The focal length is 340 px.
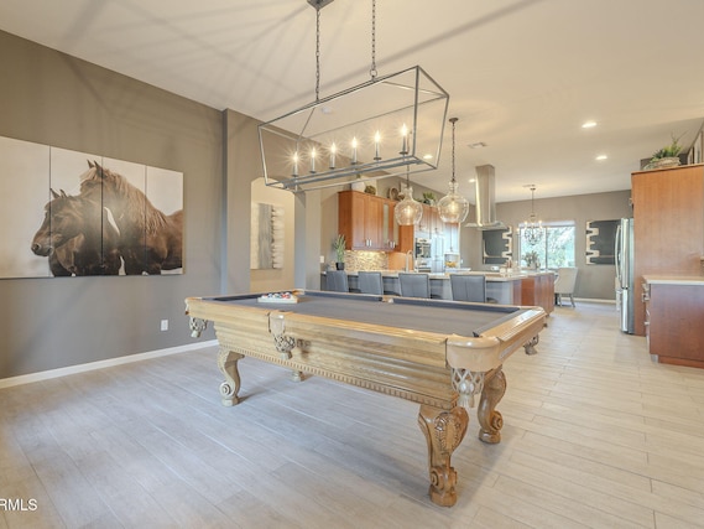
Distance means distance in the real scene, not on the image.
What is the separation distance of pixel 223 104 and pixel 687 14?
459 cm

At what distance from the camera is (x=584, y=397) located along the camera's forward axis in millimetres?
2845

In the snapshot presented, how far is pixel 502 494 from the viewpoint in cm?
164

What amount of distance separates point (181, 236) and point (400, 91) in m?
3.12

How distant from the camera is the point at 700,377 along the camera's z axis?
11.0 ft

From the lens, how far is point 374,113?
15.1 feet

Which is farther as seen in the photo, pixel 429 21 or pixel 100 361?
pixel 100 361

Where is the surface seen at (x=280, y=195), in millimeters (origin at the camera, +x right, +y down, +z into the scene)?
(-1377, -1317, 6412)

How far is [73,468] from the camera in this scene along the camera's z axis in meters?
1.77

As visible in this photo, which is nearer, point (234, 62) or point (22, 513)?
point (22, 513)

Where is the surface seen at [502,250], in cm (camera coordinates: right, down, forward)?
(497, -45, 1136)

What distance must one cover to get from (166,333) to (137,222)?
133cm

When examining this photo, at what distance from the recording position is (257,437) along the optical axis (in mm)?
2122

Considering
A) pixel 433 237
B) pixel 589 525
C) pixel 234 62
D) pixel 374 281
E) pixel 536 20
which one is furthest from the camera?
pixel 433 237

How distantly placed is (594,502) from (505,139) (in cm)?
521

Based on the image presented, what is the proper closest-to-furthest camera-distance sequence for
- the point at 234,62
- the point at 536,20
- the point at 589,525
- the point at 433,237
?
1. the point at 589,525
2. the point at 536,20
3. the point at 234,62
4. the point at 433,237

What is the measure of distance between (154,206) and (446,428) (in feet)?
12.4

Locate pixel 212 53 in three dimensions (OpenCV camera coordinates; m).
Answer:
(-1.36, -2.04, 3.26)

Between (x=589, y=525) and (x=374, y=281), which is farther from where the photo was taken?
(x=374, y=281)

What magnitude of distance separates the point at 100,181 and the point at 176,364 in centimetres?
205

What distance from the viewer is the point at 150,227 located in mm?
3786

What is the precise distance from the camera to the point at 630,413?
2546 mm

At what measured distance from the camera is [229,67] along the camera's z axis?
3.49m
